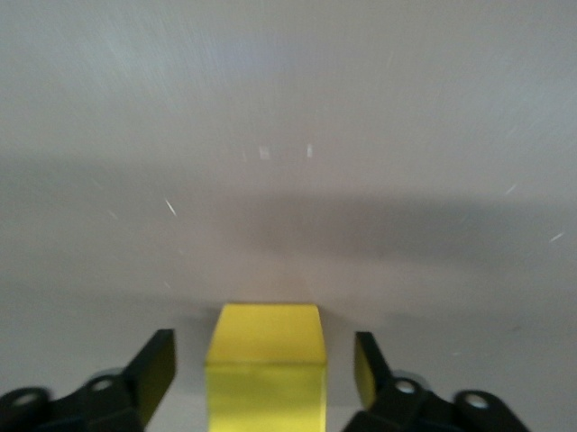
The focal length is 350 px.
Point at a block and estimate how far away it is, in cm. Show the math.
Position in the image: (266, 378)
Endpoints: (205, 368), (326, 368)
Size in pixels = 326 − 205 = 121 px
Physical size ≈ 4.8 cm
Distance from the camera = focal length × physical size / size in pixels = 350 × 4.8 / 121 = 13.9 cm
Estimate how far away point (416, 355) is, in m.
0.193
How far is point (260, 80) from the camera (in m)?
0.164
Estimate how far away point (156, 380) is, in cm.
13.1
